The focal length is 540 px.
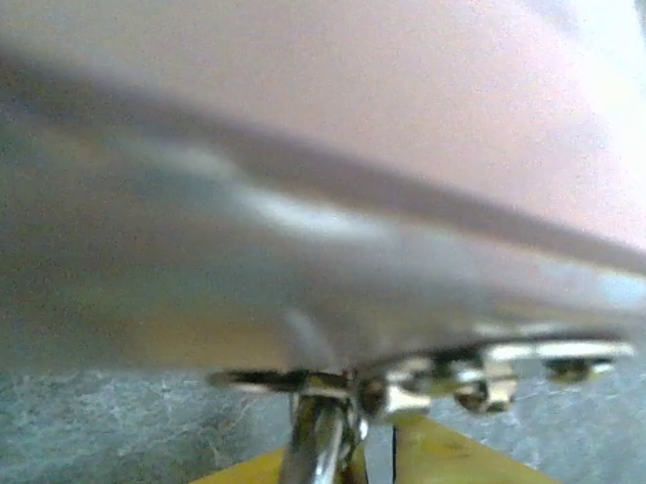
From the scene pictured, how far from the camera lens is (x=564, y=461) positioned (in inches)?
6.77

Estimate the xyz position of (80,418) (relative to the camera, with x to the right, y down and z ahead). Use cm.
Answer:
(-3.8, 2.8, 8.7)

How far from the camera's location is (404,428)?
84 millimetres

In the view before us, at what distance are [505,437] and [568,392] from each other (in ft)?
0.138

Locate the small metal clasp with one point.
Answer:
[474, 378]

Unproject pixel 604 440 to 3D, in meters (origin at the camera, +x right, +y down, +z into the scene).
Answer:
(0.104, 0.073, 0.192)

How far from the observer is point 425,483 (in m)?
0.069

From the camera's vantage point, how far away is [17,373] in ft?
0.270

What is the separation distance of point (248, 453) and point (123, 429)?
0.080 feet

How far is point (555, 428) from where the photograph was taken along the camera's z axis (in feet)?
0.568

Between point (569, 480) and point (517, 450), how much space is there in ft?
0.104

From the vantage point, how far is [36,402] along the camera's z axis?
0.275 feet

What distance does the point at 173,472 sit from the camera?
0.309 feet

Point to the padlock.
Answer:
(305, 464)

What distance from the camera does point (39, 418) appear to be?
3.29 inches
